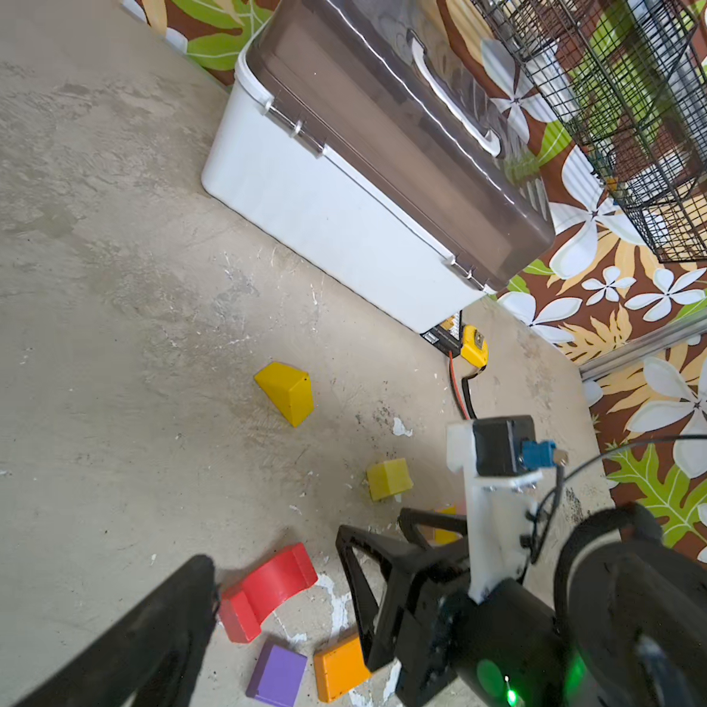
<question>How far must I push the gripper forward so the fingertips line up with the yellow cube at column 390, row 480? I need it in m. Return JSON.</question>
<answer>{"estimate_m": 0.235}</answer>
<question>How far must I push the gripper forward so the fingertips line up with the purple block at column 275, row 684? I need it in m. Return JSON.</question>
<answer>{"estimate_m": 0.088}</answer>
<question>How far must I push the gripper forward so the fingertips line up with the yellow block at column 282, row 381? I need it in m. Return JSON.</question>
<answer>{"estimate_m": 0.253}</answer>
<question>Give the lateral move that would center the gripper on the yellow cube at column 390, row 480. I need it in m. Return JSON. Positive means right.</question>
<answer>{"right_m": -0.019}</answer>
